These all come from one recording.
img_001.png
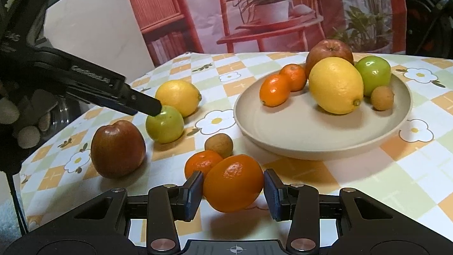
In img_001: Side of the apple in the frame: left.
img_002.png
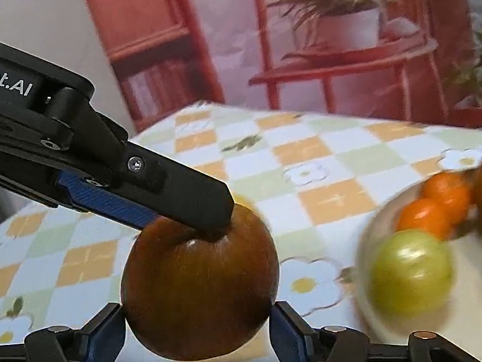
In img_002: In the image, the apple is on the right.
